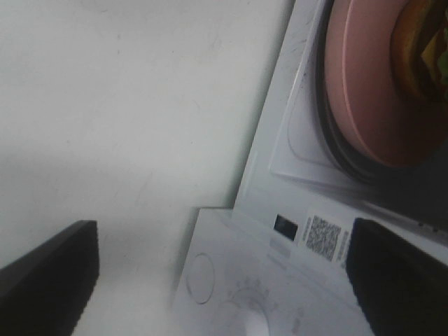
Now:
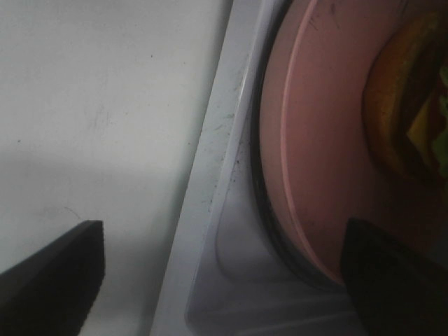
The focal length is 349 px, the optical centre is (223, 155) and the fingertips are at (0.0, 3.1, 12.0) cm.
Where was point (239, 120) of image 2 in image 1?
[309, 44]
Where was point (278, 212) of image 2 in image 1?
[335, 102]
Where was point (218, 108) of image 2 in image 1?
[293, 38]
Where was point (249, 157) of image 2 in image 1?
[313, 71]
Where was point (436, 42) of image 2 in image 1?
out of view
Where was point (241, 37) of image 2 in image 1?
out of view
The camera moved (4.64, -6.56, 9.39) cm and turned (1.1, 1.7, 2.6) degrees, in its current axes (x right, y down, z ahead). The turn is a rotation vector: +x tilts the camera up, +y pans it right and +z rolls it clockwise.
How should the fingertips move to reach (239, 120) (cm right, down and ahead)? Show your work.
Match in image 1: (309, 44)
Lens distortion: small
Corrected for the turn = (309, 44) rotated by (-1.1, -1.7, -2.6) degrees = (293, 49)
Disparity in y = 49 − 120 = -71 px
Pixels from centre = 49 − 155 = -106 px
Depth = (focal length × move down − pixels from centre × move ahead) / disparity = (349 × (-6.56) − (-106) × 9.39) / (-71) = (-2289.44 − (-995.34)) / (-71) = -1294.1 / (-71) = 18.2 cm
Right of the camera = (x − centre x) × depth / focal length = (239 − 223) × 18.2 / 349 = 0.8 cm
Down from the camera = (y − centre y) × depth / focal length = (120 − 155) × 18.2 / 349 = -1.8 cm
Offset = (right, down, depth) − fingertips = (0.8, -1.8, 18.2) − (0.0, 3.1, 12.0) = (0.8, -4.9, 6.2) cm
Would the fingertips close on that exact spot? no
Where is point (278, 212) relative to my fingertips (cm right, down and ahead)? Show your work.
Match in image 1: (335, 102)
Lens distortion: small
Corrected for the turn = (335, 102) rotated by (-1.1, -1.7, -2.6) degrees = (321, 105)
Disparity in y = 105 − 212 = -107 px
Pixels from centre = 105 − 155 = -50 px
Depth = (focal length × move down − pixels from centre × move ahead) / disparity = (349 × (-6.56) − (-50) × 9.39) / (-107) = (-2289.44 − (-469.5)) / (-107) = -1819.94 / (-107) = 17.0 cm
Right of the camera = (x − centre x) × depth / focal length = (278 − 223) × 17.0 / 349 = 2.7 cm
Down from the camera = (y − centre y) × depth / focal length = (212 − 155) × 17.0 / 349 = 2.8 cm
Offset = (right, down, depth) − fingertips = (2.7, 2.8, 17.0) − (0.0, 3.1, 12.0) = (2.7, -0.3, 5.0) cm
Would the fingertips close on that exact spot? no
